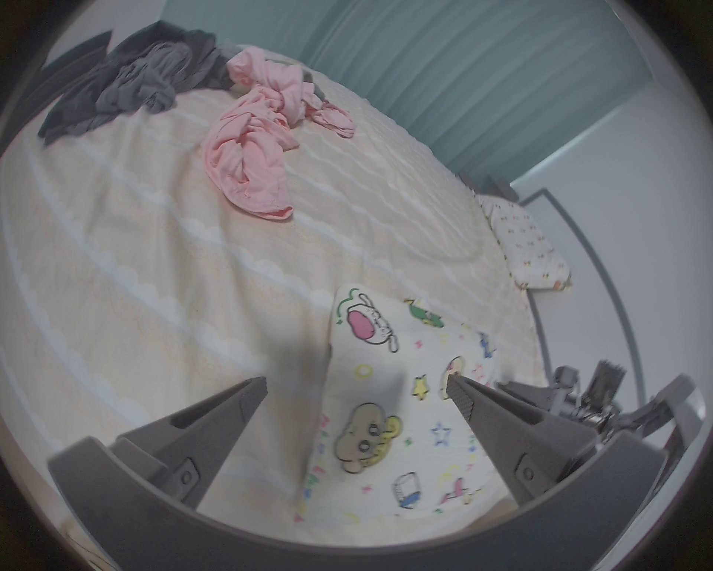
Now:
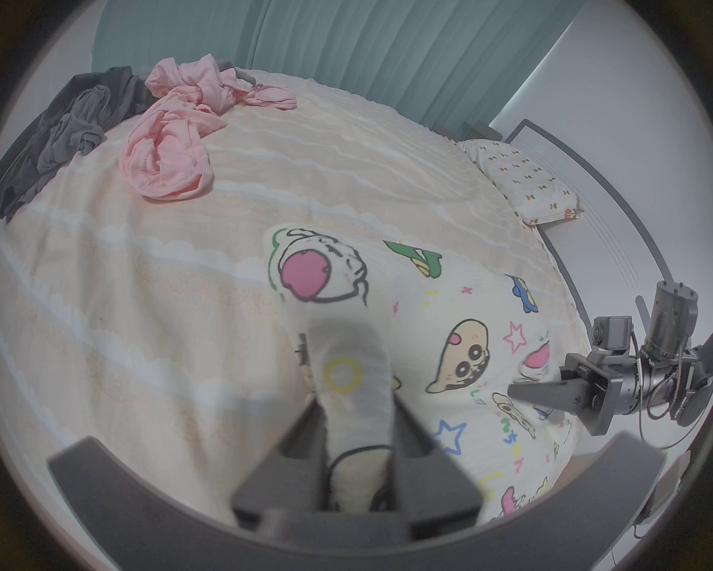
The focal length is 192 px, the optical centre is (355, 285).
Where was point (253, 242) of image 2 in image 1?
[324, 278]
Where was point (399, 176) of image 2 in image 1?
[424, 234]
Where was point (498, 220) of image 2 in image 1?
[492, 281]
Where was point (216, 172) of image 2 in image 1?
[293, 200]
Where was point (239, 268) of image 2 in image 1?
[315, 296]
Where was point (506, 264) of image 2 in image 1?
[487, 322]
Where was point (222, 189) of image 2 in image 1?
[300, 220]
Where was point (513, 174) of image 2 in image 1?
[517, 237]
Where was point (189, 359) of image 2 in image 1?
[278, 355]
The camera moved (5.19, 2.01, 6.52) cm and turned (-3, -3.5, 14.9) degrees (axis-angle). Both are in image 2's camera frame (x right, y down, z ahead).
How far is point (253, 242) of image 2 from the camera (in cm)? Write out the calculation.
In image 1: (324, 278)
Lens distortion: too large to triangulate
Depth by eye: about 12.7 cm
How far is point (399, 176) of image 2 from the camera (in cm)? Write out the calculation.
In image 1: (424, 234)
Lens distortion: too large to triangulate
Depth by eye: about 27.1 cm
